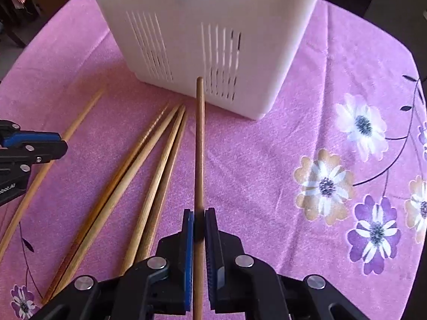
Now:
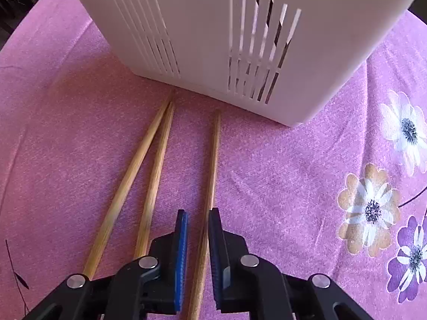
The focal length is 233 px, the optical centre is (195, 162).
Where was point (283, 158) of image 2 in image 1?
[248, 142]
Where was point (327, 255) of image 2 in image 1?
[287, 220]
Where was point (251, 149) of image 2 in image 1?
[223, 135]
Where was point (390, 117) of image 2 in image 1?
[344, 114]
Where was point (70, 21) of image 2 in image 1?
[85, 34]
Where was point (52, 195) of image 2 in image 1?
[67, 169]
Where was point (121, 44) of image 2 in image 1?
[132, 55]
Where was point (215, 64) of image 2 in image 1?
[196, 71]
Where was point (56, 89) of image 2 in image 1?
[74, 88]
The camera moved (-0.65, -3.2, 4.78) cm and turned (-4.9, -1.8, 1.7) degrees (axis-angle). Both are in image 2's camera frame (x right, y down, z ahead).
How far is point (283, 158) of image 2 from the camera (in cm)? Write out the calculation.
Match in image 1: (248, 142)
Lens distortion: too large to triangulate
Estimated depth ~ 14.2 cm
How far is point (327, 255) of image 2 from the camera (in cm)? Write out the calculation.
Match in image 1: (287, 220)
Lens distortion: too large to triangulate
Estimated depth ~ 12.5 cm
